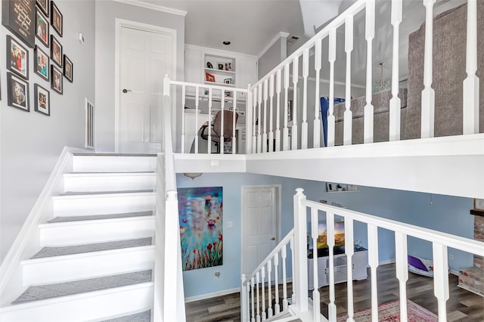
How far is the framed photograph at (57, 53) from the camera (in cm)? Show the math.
Opposite edges: (51, 34), (61, 67)
True size ~ 30.0 cm
Apparent size = sqrt((61 - 51)**2 + (67 - 34)**2) = 34 px
Focal length ~ 230 px
Distance from the camera = focal length * true size / apparent size = 230 * 30.0 / 34 = 202.9 cm
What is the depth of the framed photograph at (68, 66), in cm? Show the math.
Opposite edges: (64, 54), (72, 82)
True size ~ 29.2 cm
Apparent size = sqrt((72 - 64)**2 + (82 - 54)**2) = 29 px
Distance from the camera = focal length * true size / apparent size = 230 * 29.2 / 29 = 231.6 cm
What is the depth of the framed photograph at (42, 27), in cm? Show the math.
Opposite edges: (36, 7), (48, 47)
True size ~ 31.3 cm
Apparent size = sqrt((48 - 36)**2 + (47 - 7)**2) = 42 px
Distance from the camera = focal length * true size / apparent size = 230 * 31.3 / 42 = 171.4 cm
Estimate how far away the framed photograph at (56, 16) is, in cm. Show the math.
Opposite edges: (51, 0), (61, 37)
True size ~ 33.0 cm
Apparent size = sqrt((61 - 51)**2 + (37 - 0)**2) = 38 px
Distance from the camera = focal length * true size / apparent size = 230 * 33.0 / 38 = 199.7 cm
